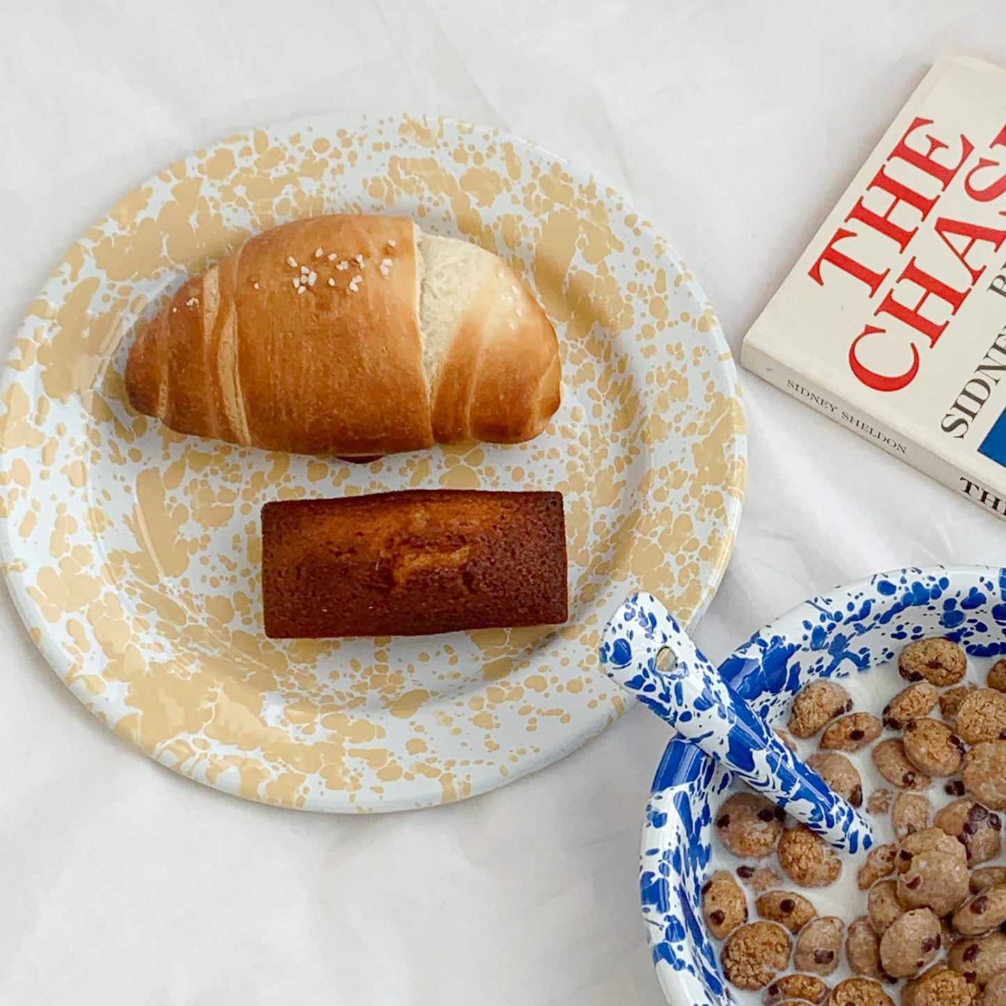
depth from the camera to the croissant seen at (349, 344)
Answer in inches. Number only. 24.2
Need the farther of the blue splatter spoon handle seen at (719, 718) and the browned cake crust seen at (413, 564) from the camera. browned cake crust
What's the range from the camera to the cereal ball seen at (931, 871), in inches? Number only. 21.3
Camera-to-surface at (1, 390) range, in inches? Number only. 24.8
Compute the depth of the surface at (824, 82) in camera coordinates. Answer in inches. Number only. 26.6
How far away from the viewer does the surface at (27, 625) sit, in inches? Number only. 24.4
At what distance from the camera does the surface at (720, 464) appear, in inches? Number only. 24.6
